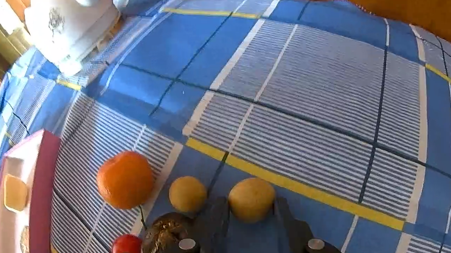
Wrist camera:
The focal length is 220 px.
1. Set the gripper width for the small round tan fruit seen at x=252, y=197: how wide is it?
around 2.4 cm
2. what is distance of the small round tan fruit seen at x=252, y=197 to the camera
around 11.5 cm
